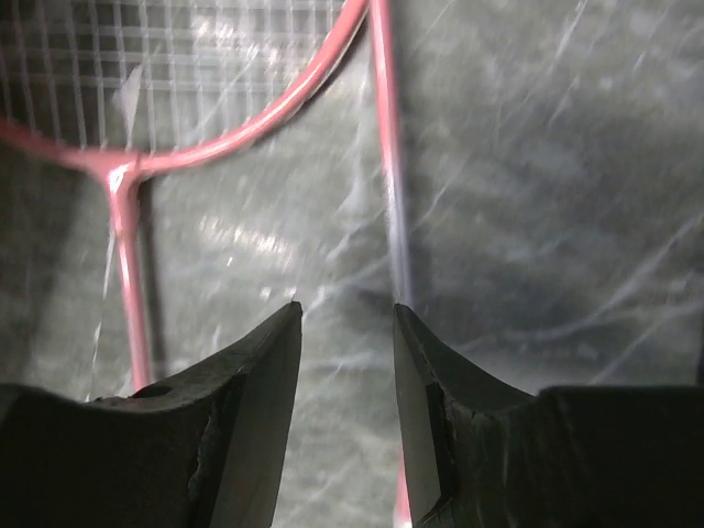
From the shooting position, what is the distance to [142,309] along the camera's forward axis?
18.5 centimetres

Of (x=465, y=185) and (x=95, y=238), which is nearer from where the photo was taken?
(x=465, y=185)

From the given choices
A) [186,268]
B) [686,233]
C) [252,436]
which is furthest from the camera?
[186,268]

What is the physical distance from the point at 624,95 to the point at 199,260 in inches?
6.63

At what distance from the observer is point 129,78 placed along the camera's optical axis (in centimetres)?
15.9

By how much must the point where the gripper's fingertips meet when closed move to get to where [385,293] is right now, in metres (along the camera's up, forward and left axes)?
(0.006, 0.025, -0.015)

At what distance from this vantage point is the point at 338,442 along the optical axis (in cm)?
19.9

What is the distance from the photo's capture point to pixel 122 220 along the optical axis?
0.165 metres

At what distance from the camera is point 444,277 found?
0.170 m

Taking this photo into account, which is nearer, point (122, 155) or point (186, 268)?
point (122, 155)

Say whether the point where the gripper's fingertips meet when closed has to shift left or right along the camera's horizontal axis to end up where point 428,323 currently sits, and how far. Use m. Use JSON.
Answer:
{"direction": "right", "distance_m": 0.033}

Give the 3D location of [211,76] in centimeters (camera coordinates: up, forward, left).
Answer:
(6.7, 15.6, 5.4)

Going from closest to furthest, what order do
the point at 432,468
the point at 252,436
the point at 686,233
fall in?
1. the point at 432,468
2. the point at 252,436
3. the point at 686,233

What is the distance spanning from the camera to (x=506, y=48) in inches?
5.64

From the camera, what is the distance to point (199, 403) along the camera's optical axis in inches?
2.64

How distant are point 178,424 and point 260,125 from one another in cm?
12.3

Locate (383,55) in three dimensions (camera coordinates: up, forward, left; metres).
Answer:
(0.068, 0.141, -0.008)

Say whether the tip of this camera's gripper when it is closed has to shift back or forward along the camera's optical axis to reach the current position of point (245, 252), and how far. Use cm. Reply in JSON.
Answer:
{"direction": "forward", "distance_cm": 2.6}

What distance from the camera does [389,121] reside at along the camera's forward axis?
0.493 feet

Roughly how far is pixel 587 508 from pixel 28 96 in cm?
21.3

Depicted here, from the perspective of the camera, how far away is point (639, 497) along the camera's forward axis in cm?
2.9

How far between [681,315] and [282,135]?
0.544 ft

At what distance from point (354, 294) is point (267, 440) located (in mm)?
82

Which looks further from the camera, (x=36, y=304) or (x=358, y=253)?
(x=36, y=304)

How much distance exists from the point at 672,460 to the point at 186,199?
6.81 inches

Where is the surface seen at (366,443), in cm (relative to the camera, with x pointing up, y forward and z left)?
(-8.3, 19.7, -0.3)

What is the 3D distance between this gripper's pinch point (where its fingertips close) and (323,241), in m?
0.035
